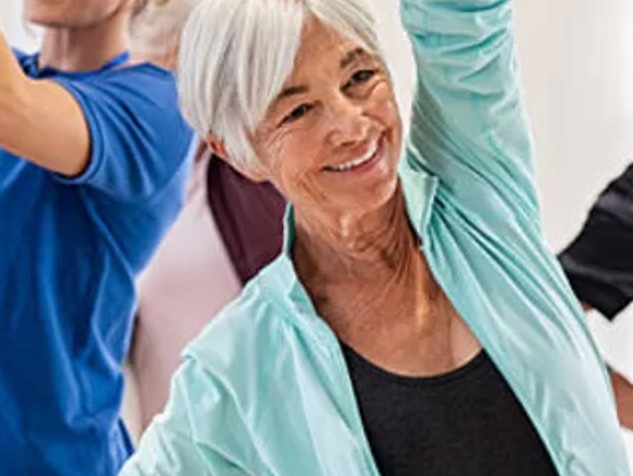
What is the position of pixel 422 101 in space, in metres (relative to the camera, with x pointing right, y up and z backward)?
(0.11, 0.14, -1.69)

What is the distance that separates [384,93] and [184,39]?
0.67ft

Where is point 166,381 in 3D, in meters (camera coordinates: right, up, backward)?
(-0.27, -0.26, -2.97)

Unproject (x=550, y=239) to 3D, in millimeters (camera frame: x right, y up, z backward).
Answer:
(548, -2, -3982)

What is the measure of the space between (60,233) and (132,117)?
0.19 m

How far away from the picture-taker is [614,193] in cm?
309

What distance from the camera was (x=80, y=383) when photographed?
2300mm

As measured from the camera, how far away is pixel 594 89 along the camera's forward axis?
3993 mm

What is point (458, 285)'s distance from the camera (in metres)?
1.60

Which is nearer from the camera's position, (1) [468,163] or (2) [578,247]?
(1) [468,163]

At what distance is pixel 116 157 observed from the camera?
2.23m

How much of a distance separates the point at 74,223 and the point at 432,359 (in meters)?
0.82

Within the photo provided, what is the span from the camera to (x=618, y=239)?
307 centimetres

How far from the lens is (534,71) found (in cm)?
396

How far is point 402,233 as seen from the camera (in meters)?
1.67

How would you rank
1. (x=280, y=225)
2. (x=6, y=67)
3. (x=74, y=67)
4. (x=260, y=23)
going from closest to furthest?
(x=260, y=23) → (x=6, y=67) → (x=74, y=67) → (x=280, y=225)

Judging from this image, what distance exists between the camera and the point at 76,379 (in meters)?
2.30

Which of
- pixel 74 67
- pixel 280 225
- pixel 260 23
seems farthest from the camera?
pixel 280 225

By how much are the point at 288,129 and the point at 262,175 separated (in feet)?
0.26

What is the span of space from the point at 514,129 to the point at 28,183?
0.83 m

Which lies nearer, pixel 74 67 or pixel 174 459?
pixel 174 459

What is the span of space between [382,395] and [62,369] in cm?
77
